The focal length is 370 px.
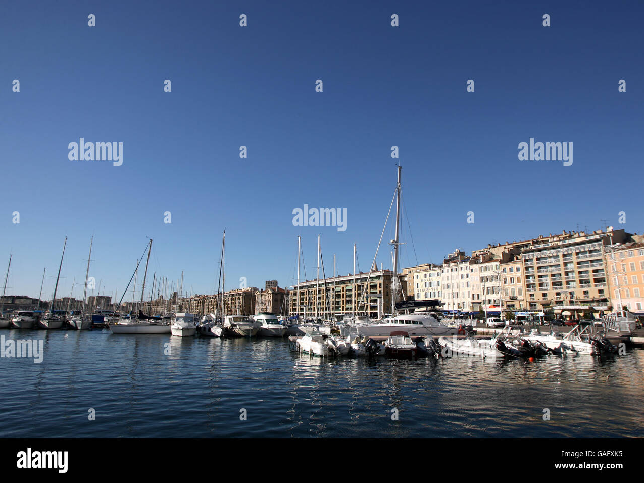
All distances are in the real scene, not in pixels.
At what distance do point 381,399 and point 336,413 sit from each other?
3.33m

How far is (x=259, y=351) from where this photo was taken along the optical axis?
40195mm

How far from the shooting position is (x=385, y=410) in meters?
15.6

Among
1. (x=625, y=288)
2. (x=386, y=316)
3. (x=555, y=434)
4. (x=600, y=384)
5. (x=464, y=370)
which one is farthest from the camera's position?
(x=625, y=288)

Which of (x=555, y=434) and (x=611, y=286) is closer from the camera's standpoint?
(x=555, y=434)

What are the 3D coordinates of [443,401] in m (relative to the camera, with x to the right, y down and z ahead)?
(5.69, 7.52, 17.12)

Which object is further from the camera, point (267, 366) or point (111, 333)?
point (111, 333)

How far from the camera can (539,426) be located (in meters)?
13.5

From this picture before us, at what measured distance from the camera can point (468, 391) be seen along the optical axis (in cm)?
1934

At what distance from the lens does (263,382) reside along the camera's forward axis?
21.9 meters

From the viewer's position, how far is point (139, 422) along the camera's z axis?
1354 centimetres

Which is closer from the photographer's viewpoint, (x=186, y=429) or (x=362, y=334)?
(x=186, y=429)

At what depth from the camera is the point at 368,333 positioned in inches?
1700

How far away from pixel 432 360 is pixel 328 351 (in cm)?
928

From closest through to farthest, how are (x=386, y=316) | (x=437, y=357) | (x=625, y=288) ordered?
(x=437, y=357) → (x=386, y=316) → (x=625, y=288)

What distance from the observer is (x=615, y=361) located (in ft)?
103

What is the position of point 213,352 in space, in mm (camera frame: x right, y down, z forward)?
(-11399, 11723, 38448)

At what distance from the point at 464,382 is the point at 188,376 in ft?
56.8

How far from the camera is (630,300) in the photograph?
235 ft

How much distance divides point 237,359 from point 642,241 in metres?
89.1

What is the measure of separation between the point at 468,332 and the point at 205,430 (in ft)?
155

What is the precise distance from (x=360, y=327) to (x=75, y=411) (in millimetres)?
31926
